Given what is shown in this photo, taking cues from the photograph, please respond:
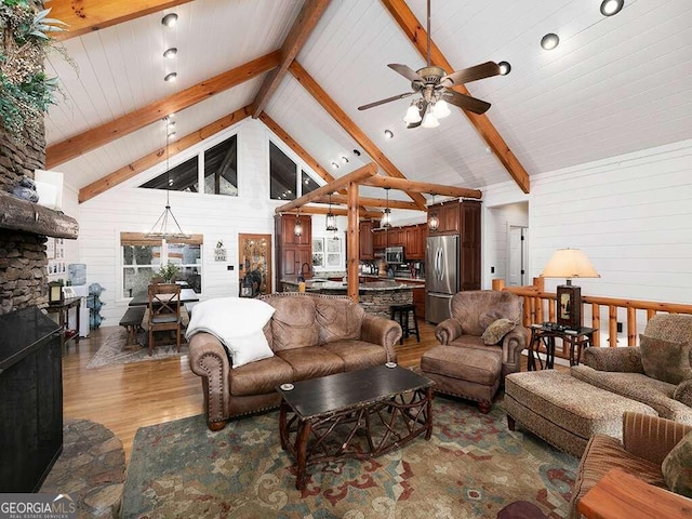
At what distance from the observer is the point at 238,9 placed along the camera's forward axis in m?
3.84

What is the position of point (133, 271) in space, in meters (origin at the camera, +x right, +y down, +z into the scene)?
(-4.71, 0.28, 7.36)

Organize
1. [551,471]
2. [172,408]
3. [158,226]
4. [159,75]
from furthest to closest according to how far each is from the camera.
[158,226] > [159,75] > [172,408] > [551,471]

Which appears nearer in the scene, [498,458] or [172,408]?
[498,458]

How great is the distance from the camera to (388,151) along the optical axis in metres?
7.06

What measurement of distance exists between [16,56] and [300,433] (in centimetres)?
253

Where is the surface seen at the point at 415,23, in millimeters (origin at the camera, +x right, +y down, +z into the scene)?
(879, -2978, 4188)

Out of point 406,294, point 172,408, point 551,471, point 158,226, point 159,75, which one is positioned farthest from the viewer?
point 158,226

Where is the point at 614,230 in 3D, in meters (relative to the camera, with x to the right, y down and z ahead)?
(3.74, -0.40, 4.62)

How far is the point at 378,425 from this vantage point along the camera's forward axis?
2.80 m

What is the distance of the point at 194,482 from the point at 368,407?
1208 millimetres

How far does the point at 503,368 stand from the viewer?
3.30 metres

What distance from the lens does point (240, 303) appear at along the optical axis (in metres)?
3.46

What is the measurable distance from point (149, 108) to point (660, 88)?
248 inches

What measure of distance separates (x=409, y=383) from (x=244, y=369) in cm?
143

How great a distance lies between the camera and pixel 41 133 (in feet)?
8.43

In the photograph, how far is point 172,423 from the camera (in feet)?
9.45

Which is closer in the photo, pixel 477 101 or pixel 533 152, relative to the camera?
pixel 477 101

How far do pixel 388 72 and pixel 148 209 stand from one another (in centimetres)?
581

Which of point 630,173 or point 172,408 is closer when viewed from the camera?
point 172,408

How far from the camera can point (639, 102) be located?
382 cm

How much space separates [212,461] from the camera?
2.35 m

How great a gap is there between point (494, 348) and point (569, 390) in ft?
3.37
